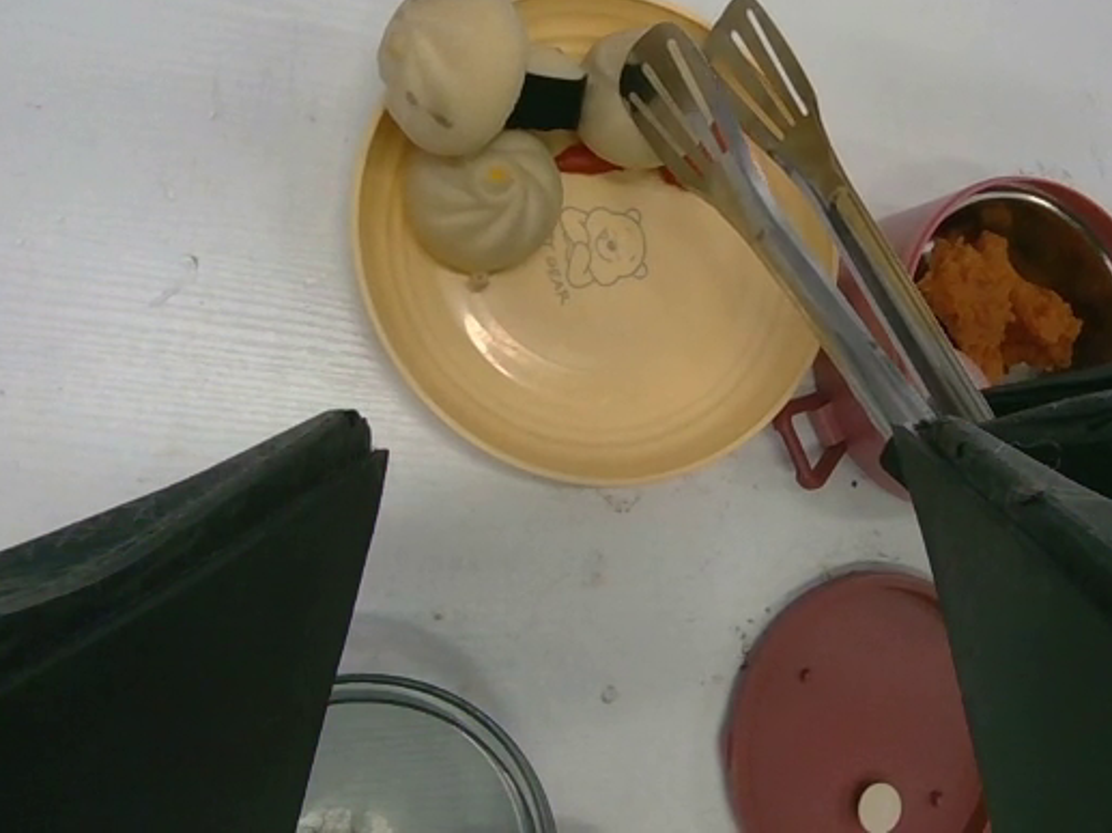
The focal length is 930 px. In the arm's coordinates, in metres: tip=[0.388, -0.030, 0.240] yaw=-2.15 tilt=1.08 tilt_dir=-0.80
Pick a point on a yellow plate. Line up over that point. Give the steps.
Yellow plate: at (622, 358)
Going straight down, the gripper lands at: (442, 454)
Error right in the image ≈ 0.071 m
Error up in the image ≈ 0.040 m
Image right, in the arm's axes = (cos(yaw), sin(yaw)) = (cos(-2.15), sin(-2.15)) = (-0.547, -0.837)
Image up, in the arm's axes = (-sin(yaw), cos(yaw)) = (0.837, -0.547)
Move = error right · image right + error up · image up = 0.071 · (-0.547, -0.837) + 0.040 · (0.837, -0.547) = (-0.005, -0.081) m
Target = tip + move = (0.388, -0.030) + (-0.005, -0.081) = (0.383, -0.111) m
Length of the move = √((-0.005)² + (-0.081)²) = 0.081 m
Lined up already (within 0.02 m)? 0.081 ≥ 0.02, so no
